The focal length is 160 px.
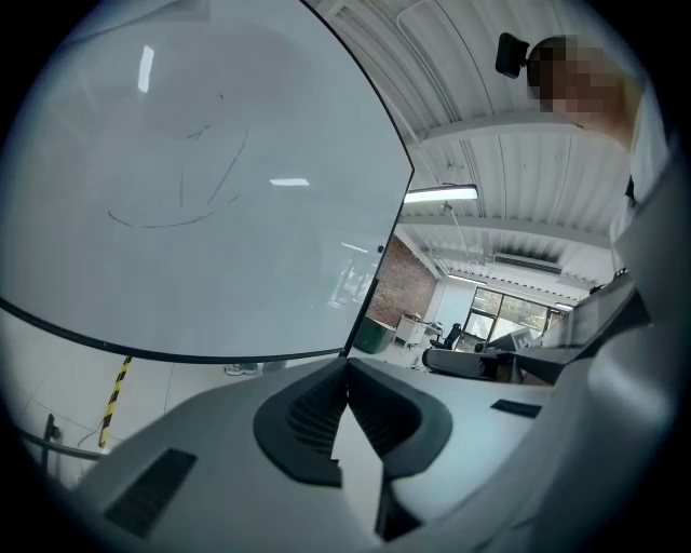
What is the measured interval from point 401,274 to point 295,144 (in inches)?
165.15

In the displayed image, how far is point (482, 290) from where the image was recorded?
4377 mm

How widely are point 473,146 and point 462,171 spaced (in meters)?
0.454

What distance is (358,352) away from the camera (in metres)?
3.084

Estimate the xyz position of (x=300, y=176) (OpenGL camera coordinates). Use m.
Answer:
(-0.099, 0.218, -0.325)

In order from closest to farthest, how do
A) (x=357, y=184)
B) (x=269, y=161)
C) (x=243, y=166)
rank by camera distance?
(x=243, y=166) < (x=269, y=161) < (x=357, y=184)

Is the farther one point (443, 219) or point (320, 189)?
point (443, 219)

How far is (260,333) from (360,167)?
54.1cm

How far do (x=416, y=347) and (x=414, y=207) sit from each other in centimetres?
398.9

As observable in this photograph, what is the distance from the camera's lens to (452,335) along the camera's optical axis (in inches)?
157.29

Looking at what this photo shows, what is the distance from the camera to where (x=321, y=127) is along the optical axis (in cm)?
31.4

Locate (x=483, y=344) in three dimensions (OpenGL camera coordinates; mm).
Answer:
(239, -121, -219)

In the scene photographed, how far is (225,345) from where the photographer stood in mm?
290

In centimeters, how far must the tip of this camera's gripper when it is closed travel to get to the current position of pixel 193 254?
29.8

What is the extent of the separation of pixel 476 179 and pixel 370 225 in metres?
2.384

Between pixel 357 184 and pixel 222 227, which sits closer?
pixel 222 227

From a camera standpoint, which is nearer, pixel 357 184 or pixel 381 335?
pixel 357 184

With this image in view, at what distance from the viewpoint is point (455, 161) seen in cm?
164.7

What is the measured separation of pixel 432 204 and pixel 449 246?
169.2 cm

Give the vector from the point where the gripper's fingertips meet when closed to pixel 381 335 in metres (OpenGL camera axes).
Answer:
(0.716, -1.161, -2.945)

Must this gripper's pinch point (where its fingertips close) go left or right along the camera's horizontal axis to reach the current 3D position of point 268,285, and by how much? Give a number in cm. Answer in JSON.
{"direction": "left", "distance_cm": 17.9}

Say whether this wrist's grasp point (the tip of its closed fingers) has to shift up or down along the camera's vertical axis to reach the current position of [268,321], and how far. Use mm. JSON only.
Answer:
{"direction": "down", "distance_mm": 61}

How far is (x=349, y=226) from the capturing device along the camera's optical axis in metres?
0.487

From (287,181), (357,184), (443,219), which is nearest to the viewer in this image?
(287,181)

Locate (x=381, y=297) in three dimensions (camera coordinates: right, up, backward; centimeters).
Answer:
(90.1, -58.0, -391.4)

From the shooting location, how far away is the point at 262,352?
36.8 centimetres

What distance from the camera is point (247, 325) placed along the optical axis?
1.066 ft
